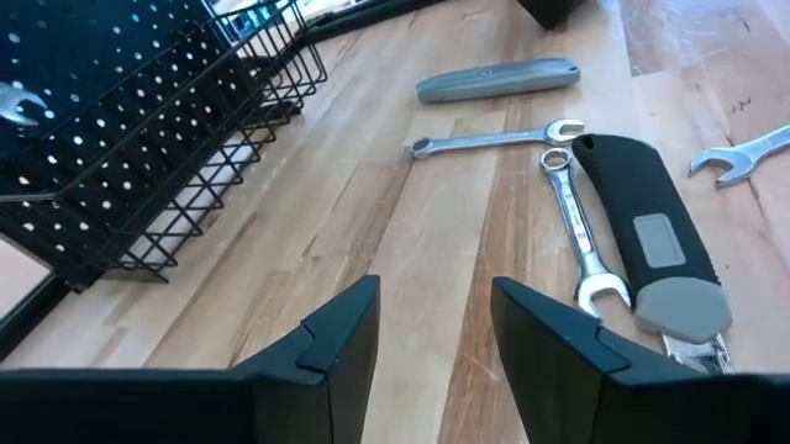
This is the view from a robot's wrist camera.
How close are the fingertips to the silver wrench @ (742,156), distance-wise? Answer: About 20.0 centimeters.
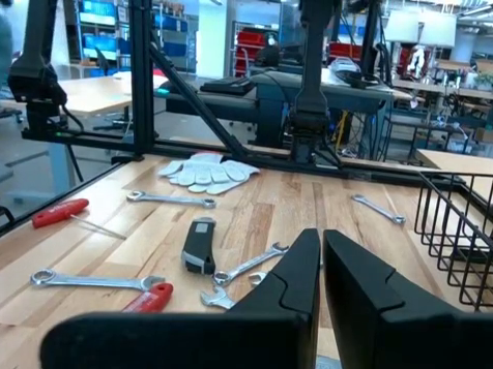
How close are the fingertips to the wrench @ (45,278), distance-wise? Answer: About 35.5 centimeters.
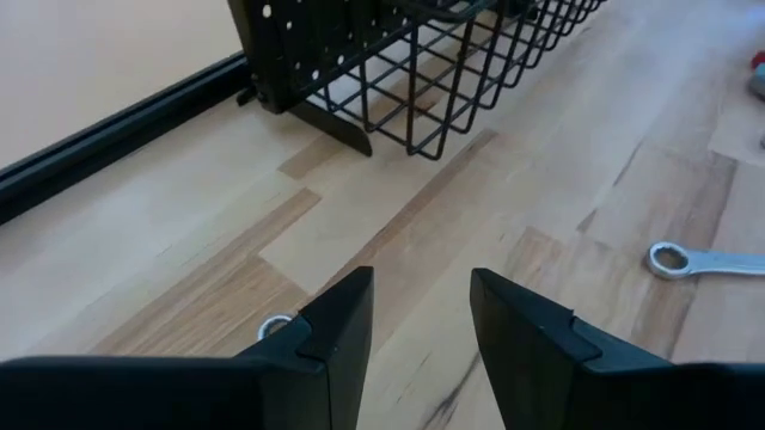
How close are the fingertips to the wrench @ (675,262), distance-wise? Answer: About 17.2 centimeters.
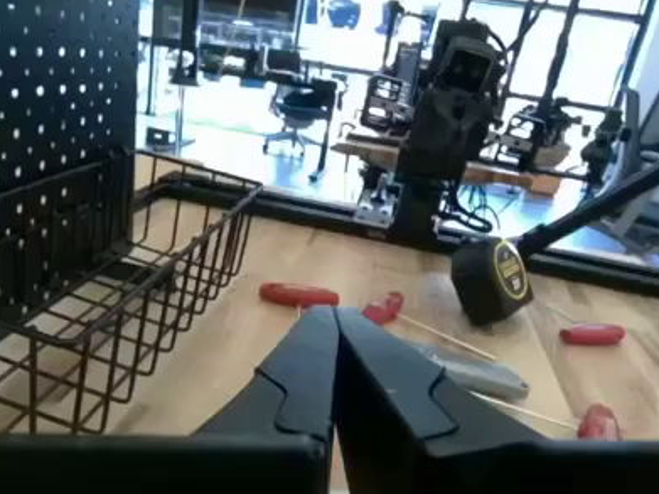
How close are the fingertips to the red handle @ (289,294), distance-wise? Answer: About 35.1 centimeters.
